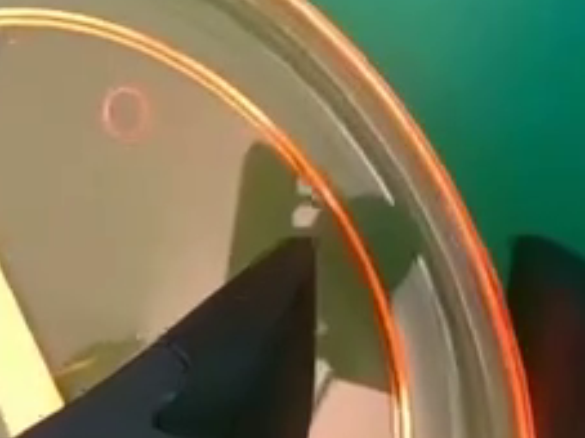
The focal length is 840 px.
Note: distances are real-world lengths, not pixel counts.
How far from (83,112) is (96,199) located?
0.013m

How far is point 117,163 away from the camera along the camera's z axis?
4.87 inches

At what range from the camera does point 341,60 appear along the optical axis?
0.107 meters

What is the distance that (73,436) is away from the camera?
0.060m

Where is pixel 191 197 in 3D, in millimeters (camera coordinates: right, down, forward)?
(-14, -3, 120)

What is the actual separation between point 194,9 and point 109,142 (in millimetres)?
24

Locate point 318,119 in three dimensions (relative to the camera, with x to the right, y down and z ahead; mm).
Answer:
(4, -13, 110)

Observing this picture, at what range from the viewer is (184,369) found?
7.0cm

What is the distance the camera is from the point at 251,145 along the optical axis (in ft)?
0.378

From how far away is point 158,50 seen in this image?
0.386 feet

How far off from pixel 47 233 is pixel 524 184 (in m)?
0.072

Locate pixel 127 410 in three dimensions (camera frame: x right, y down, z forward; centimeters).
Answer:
(-1.2, 1.4, 6.4)

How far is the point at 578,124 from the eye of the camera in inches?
3.91

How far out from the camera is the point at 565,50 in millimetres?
98

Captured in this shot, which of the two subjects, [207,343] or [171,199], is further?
[171,199]

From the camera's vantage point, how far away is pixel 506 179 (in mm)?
104

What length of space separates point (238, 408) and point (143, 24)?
0.070m

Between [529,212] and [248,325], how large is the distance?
0.142 ft
